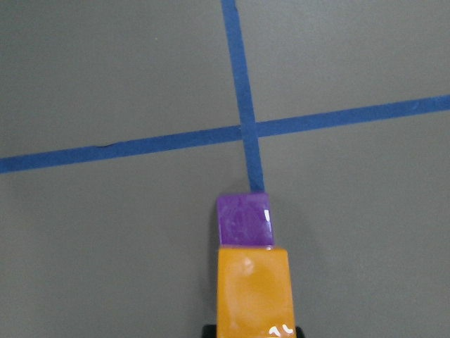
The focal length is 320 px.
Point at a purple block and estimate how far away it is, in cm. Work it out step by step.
Position in the image: (242, 213)
Edge pixels: (219, 222), (269, 218)
Apparent size = sqrt((269 - 219)^2 + (222 - 218)^2) = 50 px
Real size: about 3.0 cm
Distance from the camera = focal length * real size / apparent size = 320 * 3.0 / 50 = 19.2 cm
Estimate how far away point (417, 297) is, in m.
0.214
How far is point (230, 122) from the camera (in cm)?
21.4
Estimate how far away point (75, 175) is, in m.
0.215
